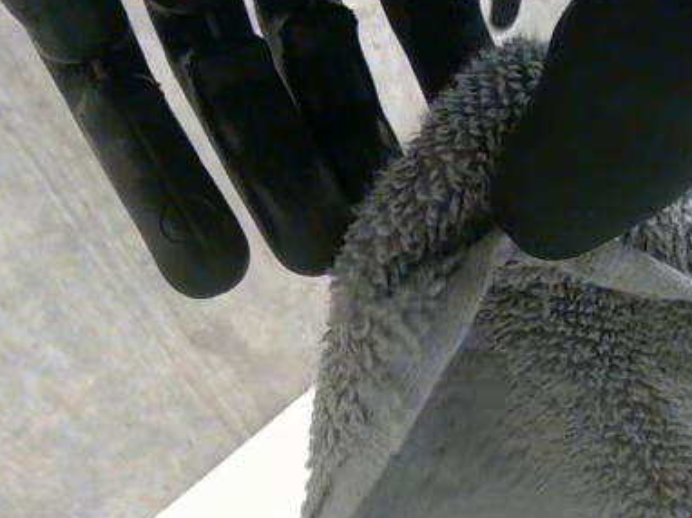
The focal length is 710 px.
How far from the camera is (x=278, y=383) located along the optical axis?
73.6cm

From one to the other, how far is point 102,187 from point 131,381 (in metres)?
0.181

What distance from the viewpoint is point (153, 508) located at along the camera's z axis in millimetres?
679

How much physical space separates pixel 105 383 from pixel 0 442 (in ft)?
0.318

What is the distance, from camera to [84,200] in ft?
2.163

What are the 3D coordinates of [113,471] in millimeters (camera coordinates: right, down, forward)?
(-214, 197, 664)

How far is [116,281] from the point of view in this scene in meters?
0.670

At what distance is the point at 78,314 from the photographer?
0.655 meters

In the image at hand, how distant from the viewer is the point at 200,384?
0.701 meters

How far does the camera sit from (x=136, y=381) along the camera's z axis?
2.218 ft

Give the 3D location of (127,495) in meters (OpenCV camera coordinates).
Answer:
(-0.202, 0.220, 0.669)

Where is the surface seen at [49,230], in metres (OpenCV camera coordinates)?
(-0.261, -0.025, 0.647)

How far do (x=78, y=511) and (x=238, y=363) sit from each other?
19.4 cm

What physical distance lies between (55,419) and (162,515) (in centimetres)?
13.4

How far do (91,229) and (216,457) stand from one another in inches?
9.84

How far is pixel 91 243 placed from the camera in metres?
0.661

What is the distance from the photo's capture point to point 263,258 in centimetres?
73.1

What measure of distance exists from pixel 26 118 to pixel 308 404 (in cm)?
36.9
